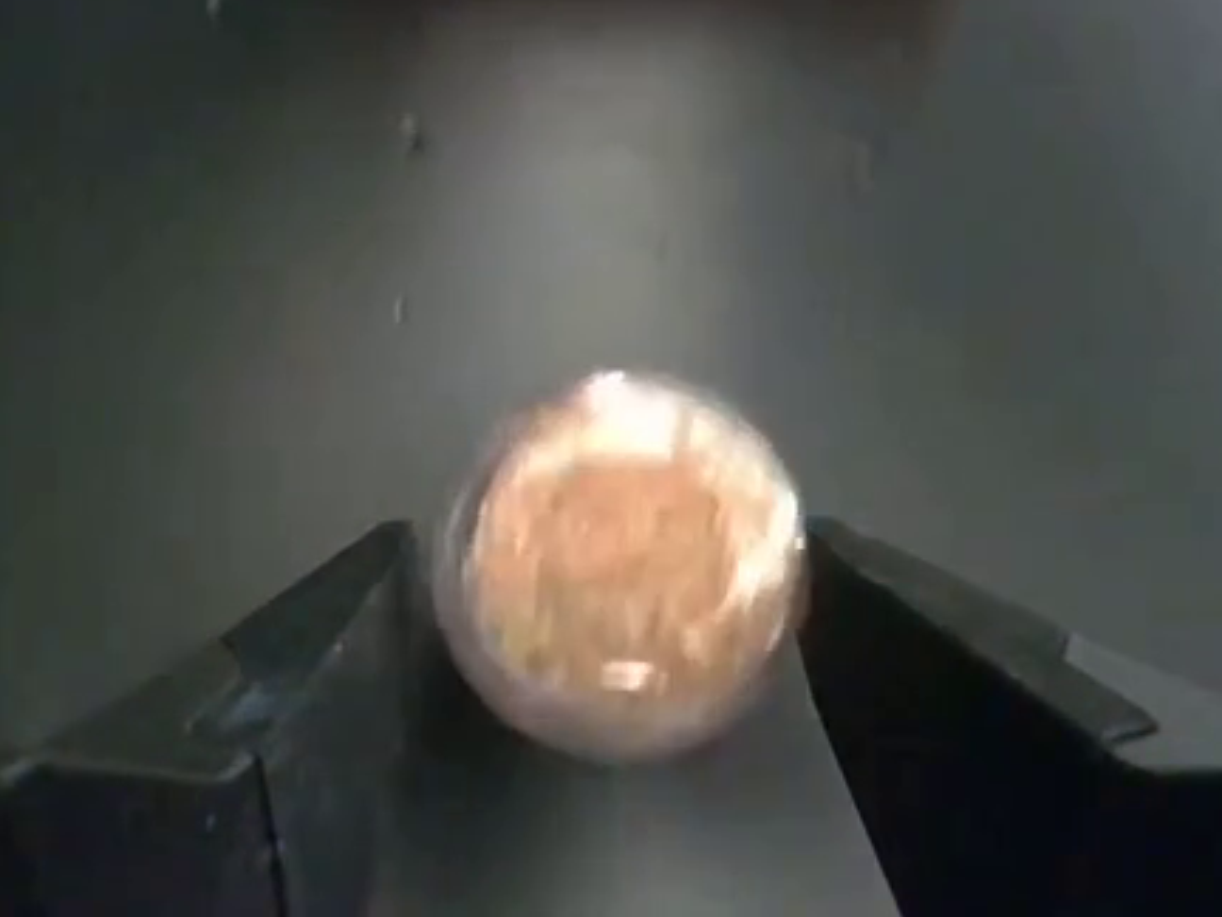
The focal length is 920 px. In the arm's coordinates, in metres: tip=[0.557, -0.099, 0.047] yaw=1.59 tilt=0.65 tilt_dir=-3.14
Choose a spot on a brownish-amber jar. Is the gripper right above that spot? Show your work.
Brownish-amber jar: at (620, 561)
Where the gripper would land: (599, 567)
Offset right in the picture ≈ 0.001 m
Offset up in the picture ≈ 0.000 m
Picture right, in the arm's axes = (cos(yaw), sin(yaw)) = (cos(1.59), sin(1.59)) = (-0.019, 1.000)
Picture up, in the arm's axes = (-sin(yaw), cos(yaw)) = (-1.000, -0.019)
Move = offset right * picture right + offset up * picture up = 0.001 * (-0.019, 1.000) + 0.000 * (-1.000, -0.019) = (0.000, 0.001) m
Goal = tip + move = (0.557, -0.099) + (0.000, 0.001) = (0.557, -0.098) m
Length of the move = sqrt(0.000^2 + 0.001^2) = 0.001 m
Lined up (within 0.02 m)? 0.001 < 0.02, so yes
